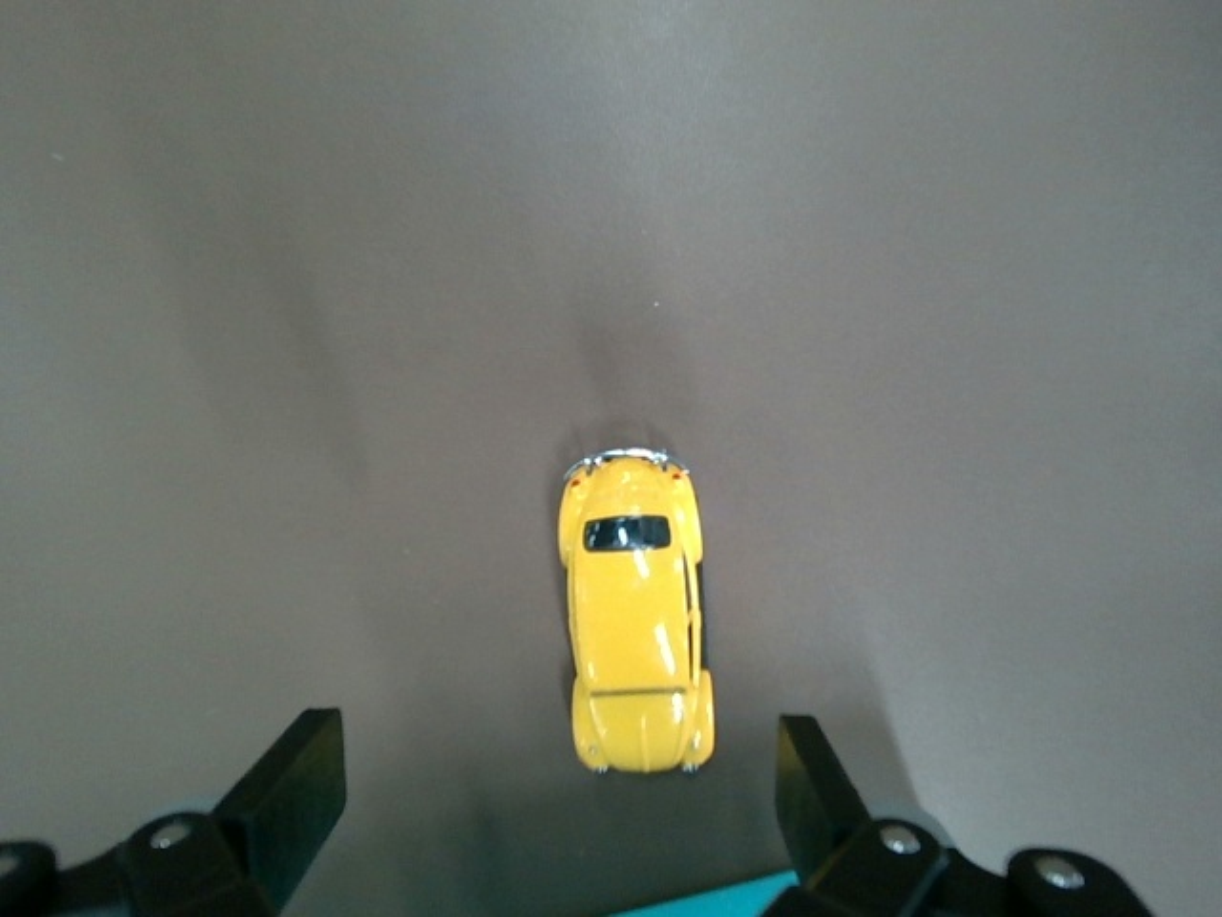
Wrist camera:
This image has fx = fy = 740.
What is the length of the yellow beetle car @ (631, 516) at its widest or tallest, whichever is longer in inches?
4.1

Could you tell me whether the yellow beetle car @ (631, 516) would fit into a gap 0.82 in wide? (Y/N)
N

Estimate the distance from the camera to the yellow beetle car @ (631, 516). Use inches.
9.0

